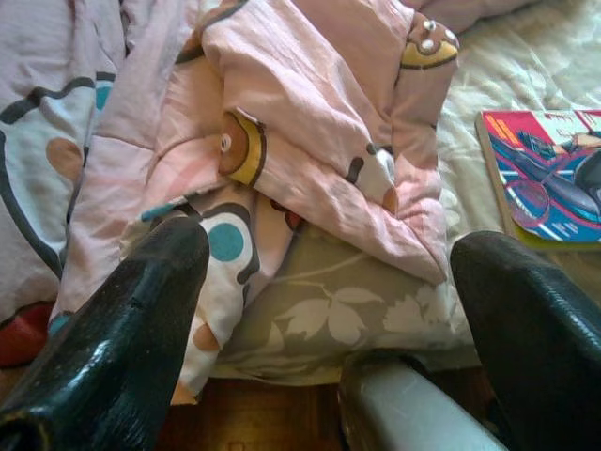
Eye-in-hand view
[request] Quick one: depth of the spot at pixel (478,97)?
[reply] It's roughly 33.4 cm from the lens.
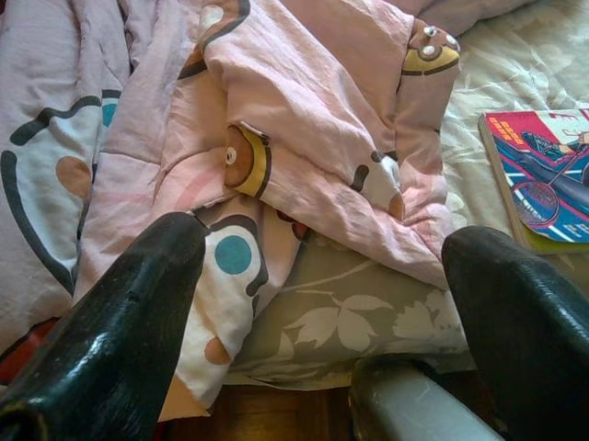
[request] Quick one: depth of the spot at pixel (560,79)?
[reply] It's roughly 33.8 cm from the lens.
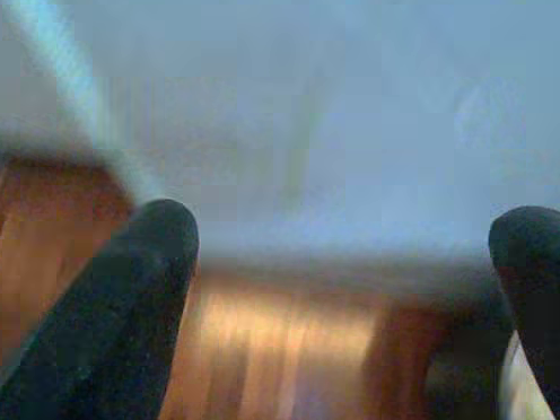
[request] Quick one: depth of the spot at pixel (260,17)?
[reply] It's roughly 22.4 cm from the lens.
